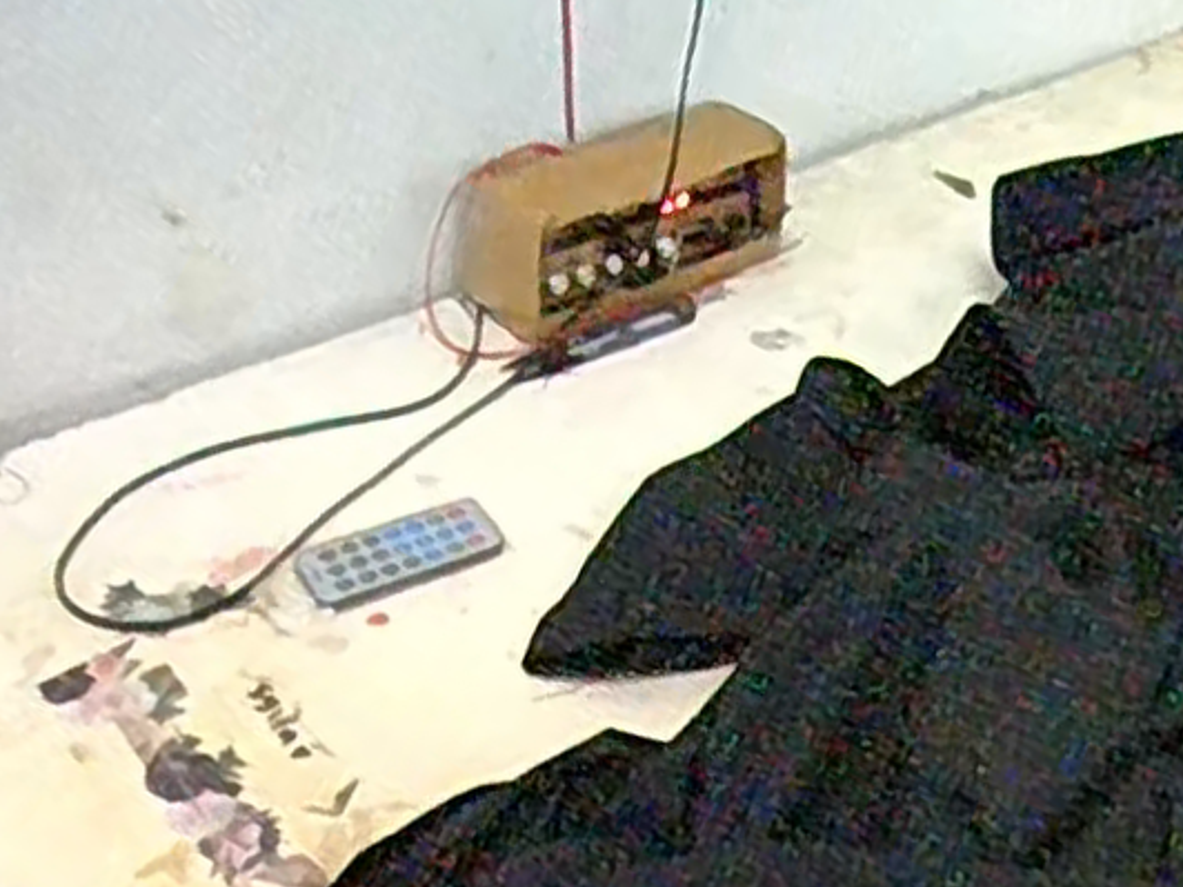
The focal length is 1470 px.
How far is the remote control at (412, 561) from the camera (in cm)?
65.3
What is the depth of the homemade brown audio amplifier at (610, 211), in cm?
83.4
